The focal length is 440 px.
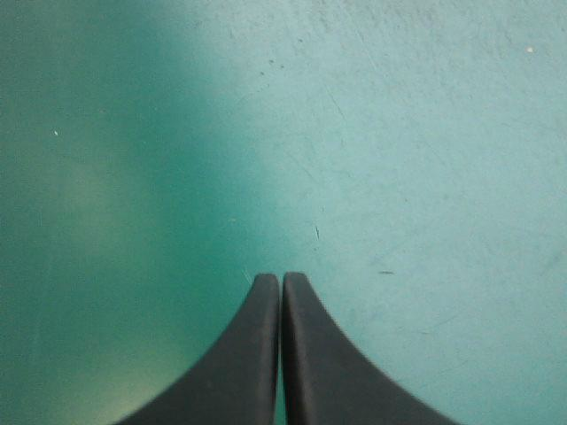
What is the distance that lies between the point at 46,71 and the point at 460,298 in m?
0.37

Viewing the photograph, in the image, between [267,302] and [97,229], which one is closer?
[267,302]

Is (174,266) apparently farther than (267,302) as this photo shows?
Yes

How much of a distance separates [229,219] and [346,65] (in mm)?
152

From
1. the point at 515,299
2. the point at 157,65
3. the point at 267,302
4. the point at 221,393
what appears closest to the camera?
the point at 221,393

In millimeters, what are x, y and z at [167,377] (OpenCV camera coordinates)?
(-69, 115, 272)

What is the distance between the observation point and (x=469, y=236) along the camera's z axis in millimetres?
283

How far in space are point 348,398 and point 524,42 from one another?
34.9cm

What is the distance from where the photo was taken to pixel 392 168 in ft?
1.01

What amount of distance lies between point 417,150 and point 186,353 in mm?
206

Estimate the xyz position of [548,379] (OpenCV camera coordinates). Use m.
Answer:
(0.152, 0.107, 0.249)

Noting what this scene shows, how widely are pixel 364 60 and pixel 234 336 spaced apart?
299 mm

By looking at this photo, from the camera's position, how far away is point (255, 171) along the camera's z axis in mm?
318

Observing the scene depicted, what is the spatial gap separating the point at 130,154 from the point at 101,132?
1.33 inches

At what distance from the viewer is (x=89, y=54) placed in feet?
1.24

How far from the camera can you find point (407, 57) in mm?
339

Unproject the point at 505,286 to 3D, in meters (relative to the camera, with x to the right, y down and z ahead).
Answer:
(0.138, 0.059, 0.270)

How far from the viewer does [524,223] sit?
28.3cm

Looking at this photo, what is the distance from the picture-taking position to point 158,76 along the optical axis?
14.18 inches

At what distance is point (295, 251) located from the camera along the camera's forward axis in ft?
0.96

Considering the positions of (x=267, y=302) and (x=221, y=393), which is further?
(x=267, y=302)

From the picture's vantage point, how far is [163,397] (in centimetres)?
6.5

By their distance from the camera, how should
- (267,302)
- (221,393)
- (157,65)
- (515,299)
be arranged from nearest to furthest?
(221,393) < (267,302) < (515,299) < (157,65)
